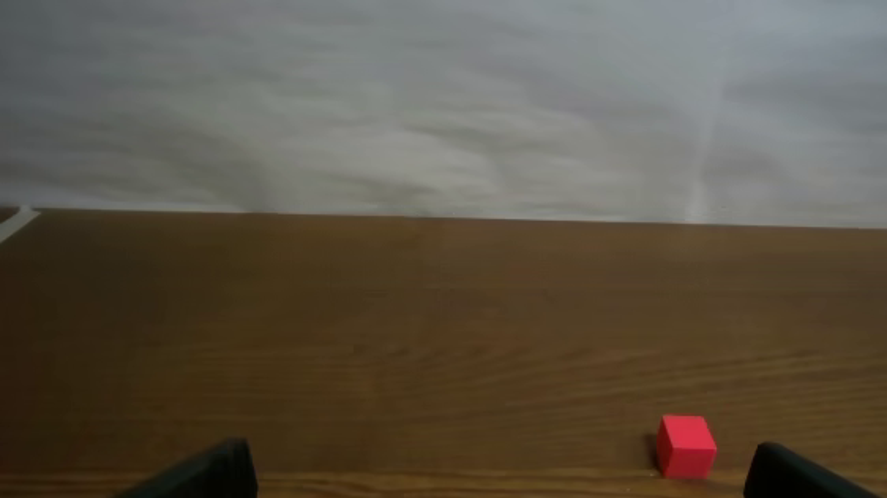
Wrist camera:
Is the small hard red cube's width under 1 centimetre?
no

What's the distance from my viewpoint to the small hard red cube? No need to be exact.
~30 centimetres

